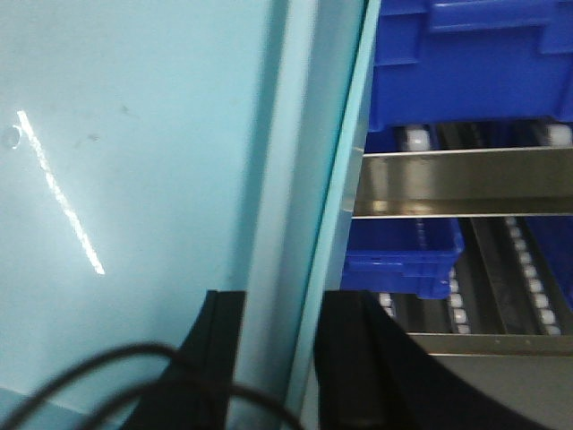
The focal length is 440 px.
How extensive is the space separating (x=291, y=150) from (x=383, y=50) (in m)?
0.339

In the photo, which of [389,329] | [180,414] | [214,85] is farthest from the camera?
[214,85]

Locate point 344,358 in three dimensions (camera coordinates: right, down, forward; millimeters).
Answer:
(11, 32, 89)

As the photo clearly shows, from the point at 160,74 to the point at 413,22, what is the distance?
0.270 m

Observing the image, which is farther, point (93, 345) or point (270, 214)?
point (93, 345)

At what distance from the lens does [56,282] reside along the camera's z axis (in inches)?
7.43

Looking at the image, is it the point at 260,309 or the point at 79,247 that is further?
the point at 79,247

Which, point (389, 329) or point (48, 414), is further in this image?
point (48, 414)

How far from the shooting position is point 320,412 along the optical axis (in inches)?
3.46

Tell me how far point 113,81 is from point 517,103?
1.236ft

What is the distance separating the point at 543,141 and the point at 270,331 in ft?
1.432

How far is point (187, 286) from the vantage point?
179 mm

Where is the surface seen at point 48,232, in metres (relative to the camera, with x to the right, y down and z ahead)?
(-0.100, 0.013, 0.189)

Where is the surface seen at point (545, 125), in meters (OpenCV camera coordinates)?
(0.257, -0.075, 0.447)

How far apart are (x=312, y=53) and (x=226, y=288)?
11.0cm

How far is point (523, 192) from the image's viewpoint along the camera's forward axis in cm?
45.5

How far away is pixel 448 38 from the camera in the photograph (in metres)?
0.385

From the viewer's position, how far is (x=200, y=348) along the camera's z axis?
8.7 cm

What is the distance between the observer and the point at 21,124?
0.193 m

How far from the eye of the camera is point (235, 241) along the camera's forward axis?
176mm

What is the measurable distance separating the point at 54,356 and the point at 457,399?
0.181 metres

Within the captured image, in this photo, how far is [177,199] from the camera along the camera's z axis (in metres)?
0.181

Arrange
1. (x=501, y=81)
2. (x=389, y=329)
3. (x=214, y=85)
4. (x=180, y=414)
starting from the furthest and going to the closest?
(x=501, y=81), (x=214, y=85), (x=389, y=329), (x=180, y=414)
